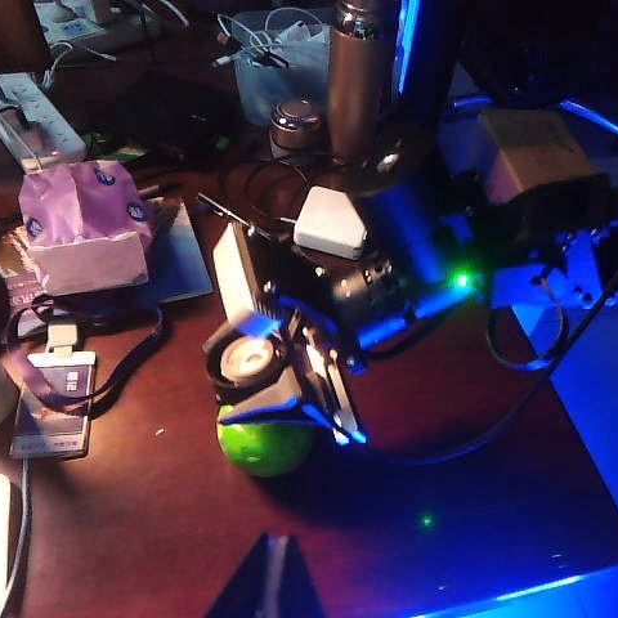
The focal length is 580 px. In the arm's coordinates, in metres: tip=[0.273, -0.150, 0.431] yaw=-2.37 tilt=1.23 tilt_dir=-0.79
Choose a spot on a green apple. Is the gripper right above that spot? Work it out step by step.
Green apple: at (267, 438)
Going straight down, the gripper lands: below the image
Error right in the image ≈ -0.044 m
Error up in the image ≈ 0.192 m
Image right, in the arm's axes = (cos(yaw), sin(yaw)) = (cos(-2.37), sin(-2.37)) = (-0.717, -0.697)
Image up, in the arm's axes = (-sin(yaw), cos(yaw)) = (0.697, -0.717)
Move = error right × image right + error up × image up = -0.044 × (-0.717, -0.697) + 0.192 × (0.697, -0.717) = (0.165, -0.107) m
Goal = tip + move = (0.273, -0.150) + (0.165, -0.107) = (0.438, -0.257) m
Distance to move = √(0.165² + (-0.107)²) = 0.197 m
Lined up (within 0.02 m)? 0.197 ≥ 0.02, so no
